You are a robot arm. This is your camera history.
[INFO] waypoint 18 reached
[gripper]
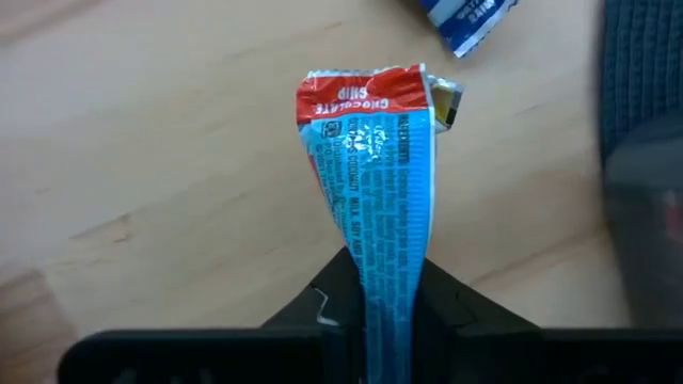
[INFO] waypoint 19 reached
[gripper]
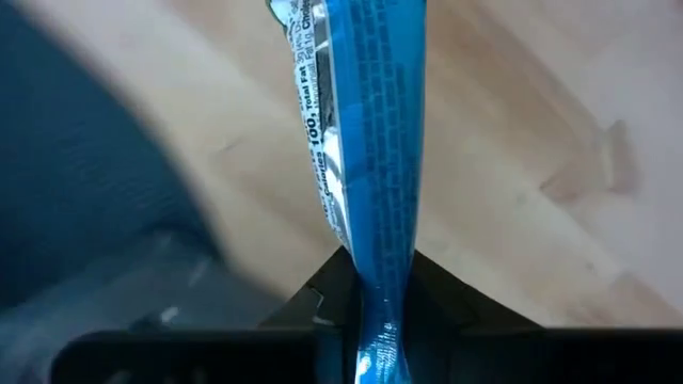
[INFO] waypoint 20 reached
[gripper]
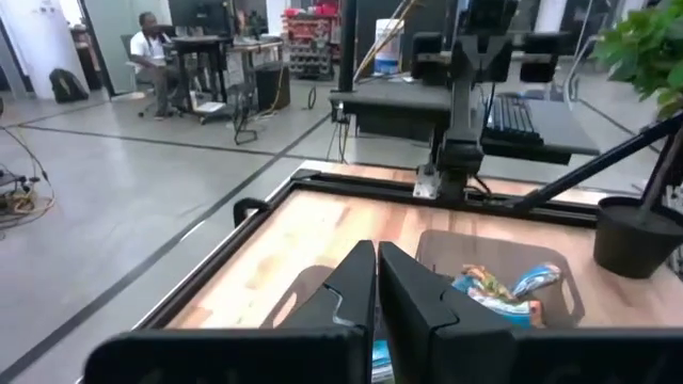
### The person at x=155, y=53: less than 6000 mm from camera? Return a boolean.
True

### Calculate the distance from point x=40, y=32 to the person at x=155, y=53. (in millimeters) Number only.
1551

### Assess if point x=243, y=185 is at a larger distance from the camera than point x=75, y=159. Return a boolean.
False

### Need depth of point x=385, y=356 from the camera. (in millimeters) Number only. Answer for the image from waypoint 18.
77

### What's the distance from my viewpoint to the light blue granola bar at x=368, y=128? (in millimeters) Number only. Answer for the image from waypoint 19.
71

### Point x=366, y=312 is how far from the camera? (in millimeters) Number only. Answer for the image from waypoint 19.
87

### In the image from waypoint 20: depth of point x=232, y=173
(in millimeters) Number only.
2941

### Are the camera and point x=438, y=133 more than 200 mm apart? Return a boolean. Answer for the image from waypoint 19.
False

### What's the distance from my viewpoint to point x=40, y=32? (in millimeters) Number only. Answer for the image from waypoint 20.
4222

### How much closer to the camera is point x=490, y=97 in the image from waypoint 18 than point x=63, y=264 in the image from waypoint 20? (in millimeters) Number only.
1771

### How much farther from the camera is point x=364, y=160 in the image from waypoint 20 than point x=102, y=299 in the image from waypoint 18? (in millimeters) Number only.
3007

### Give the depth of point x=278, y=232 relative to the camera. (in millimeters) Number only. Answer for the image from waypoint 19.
171

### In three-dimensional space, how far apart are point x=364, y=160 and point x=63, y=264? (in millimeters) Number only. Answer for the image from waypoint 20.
2242

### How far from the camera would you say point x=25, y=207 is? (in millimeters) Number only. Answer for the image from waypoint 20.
2440

